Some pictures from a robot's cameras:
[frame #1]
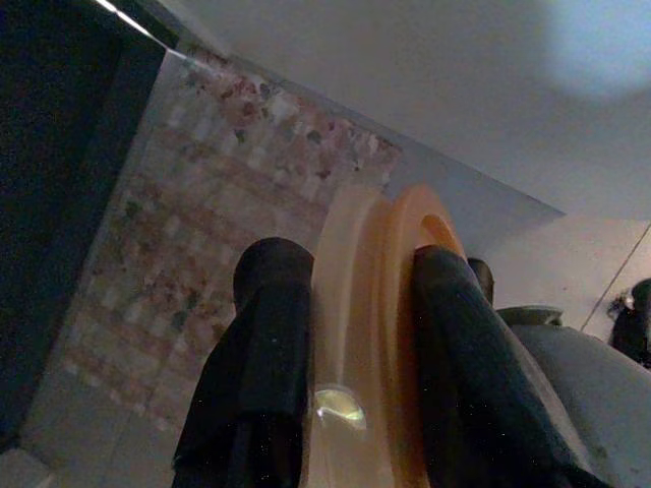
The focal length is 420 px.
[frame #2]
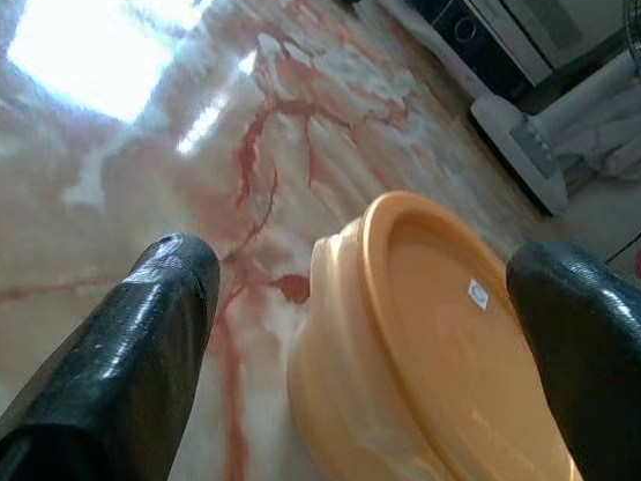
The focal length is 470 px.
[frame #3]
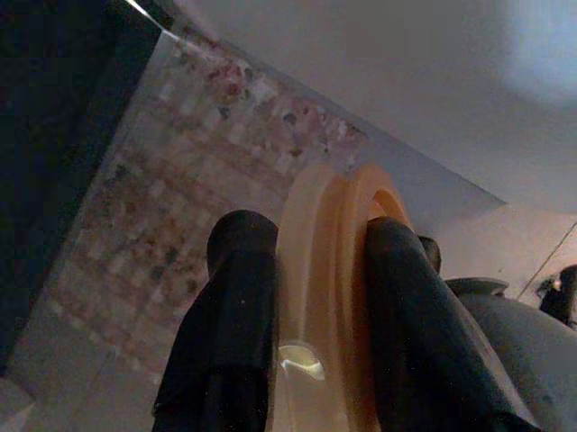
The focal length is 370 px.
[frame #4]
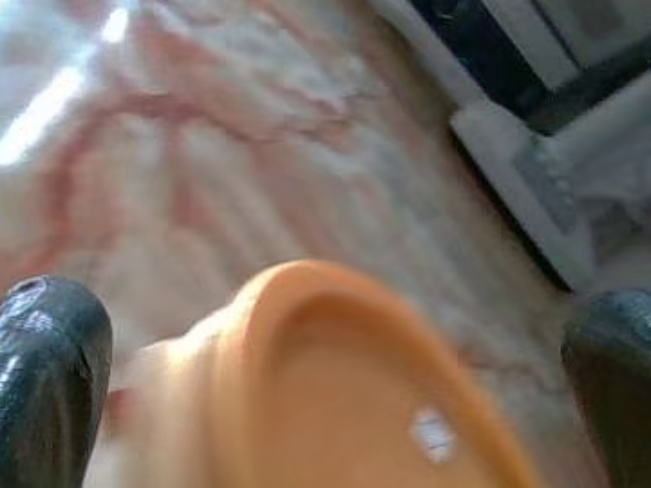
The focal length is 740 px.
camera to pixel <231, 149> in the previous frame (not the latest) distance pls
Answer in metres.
0.676 m

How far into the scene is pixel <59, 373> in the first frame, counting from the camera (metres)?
0.783 m

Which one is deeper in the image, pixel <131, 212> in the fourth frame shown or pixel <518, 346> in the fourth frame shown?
pixel <518, 346> in the fourth frame shown

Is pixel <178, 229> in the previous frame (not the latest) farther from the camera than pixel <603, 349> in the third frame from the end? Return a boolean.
true

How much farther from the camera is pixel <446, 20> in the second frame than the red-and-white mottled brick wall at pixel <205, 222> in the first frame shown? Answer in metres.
0.270 m

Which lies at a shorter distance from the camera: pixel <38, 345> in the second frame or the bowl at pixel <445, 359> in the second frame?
pixel <38, 345> in the second frame

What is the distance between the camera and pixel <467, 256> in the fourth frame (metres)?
0.532 m

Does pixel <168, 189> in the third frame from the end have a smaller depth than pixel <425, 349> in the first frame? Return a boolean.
false

